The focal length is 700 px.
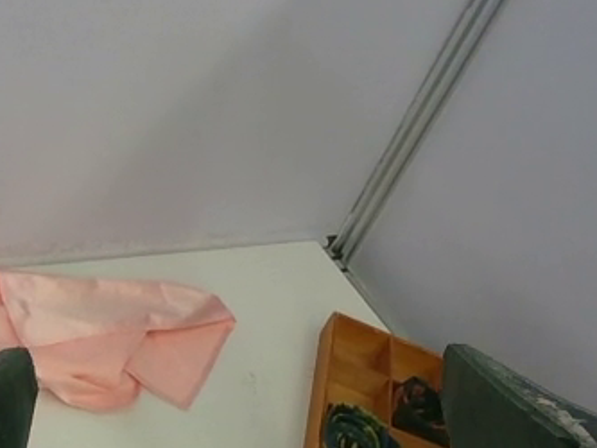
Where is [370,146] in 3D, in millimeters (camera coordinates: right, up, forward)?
(109, 120, 1107)

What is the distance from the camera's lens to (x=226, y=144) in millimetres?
929

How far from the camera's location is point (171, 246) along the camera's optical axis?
1.004 metres

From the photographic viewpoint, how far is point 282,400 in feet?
2.858

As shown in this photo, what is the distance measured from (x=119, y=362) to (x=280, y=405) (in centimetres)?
21.3

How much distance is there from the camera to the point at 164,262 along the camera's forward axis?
3.211 feet

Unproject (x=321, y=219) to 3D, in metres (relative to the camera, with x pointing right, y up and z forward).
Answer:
(0.037, 0.006, 1.167)

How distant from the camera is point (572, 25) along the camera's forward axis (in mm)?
915

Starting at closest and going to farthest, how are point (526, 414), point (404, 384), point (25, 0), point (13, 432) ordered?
point (526, 414)
point (13, 432)
point (25, 0)
point (404, 384)

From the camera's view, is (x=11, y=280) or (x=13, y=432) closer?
(x=13, y=432)

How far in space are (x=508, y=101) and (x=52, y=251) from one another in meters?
0.645

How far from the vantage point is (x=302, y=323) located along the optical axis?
1.002 meters

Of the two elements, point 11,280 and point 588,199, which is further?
point 588,199

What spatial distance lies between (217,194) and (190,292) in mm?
159

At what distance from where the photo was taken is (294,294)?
104.9cm

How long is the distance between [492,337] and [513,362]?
0.155ft

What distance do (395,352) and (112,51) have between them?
0.542 m

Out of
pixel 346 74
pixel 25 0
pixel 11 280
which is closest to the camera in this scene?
pixel 25 0

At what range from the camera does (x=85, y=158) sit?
81.4 centimetres

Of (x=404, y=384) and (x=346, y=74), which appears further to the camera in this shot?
(x=346, y=74)

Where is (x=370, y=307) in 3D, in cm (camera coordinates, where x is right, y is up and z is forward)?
(11.1, -13.2, 110.8)

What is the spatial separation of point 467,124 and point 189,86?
427 millimetres

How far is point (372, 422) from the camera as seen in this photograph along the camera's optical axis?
0.827 meters
